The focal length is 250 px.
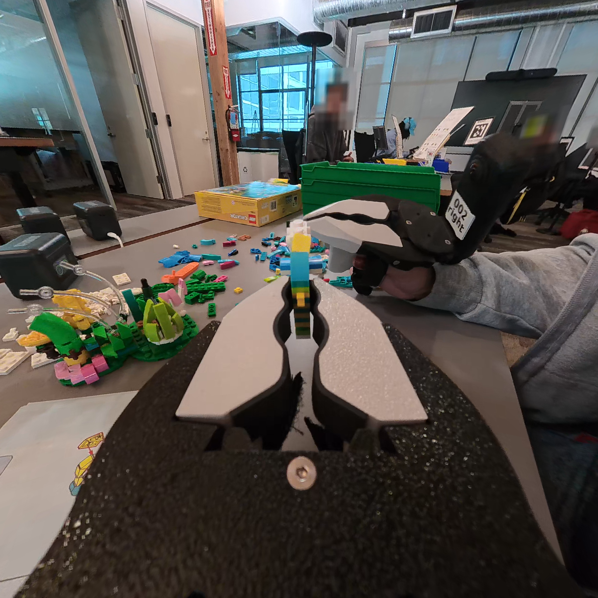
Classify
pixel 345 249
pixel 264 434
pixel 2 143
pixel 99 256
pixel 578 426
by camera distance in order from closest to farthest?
pixel 264 434 → pixel 345 249 → pixel 578 426 → pixel 99 256 → pixel 2 143

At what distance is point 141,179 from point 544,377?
5.376 meters

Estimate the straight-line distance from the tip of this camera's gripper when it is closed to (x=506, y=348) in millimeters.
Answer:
1561

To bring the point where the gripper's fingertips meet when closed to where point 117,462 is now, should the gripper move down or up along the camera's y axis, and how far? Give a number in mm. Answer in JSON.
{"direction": "down", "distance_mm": 45}

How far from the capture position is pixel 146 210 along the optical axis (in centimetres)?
353.4

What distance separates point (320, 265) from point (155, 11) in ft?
17.667

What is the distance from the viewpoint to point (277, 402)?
0.231 feet

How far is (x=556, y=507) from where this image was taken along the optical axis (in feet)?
0.777

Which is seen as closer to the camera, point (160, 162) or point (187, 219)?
point (187, 219)

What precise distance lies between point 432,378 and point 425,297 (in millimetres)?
248

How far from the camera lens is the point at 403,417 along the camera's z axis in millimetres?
64

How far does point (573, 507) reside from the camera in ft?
0.758

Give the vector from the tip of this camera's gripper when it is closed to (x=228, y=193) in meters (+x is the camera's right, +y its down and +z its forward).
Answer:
(-0.168, -0.242, 0.455)

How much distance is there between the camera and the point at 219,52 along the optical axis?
114.54 inches

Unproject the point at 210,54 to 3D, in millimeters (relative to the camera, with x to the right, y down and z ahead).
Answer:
(-1032, -2859, 2931)

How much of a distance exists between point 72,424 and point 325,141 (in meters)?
2.216

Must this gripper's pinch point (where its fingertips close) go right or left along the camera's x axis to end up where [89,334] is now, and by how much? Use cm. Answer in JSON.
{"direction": "left", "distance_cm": 18.1}

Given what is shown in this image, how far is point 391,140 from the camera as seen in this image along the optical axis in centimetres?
353.3

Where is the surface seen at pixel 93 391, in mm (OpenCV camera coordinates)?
(-160, 72, 195)

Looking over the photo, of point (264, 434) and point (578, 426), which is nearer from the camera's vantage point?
point (264, 434)

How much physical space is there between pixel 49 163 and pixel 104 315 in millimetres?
4201

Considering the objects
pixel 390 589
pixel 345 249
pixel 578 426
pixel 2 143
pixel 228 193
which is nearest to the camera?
pixel 390 589

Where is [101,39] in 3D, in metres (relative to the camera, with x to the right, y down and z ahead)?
(-2.644, -3.482, 3.362)

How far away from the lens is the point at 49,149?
2.920m

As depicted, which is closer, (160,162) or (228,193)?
(228,193)

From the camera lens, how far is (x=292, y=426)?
17.6 centimetres

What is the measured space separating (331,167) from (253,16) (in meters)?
5.182
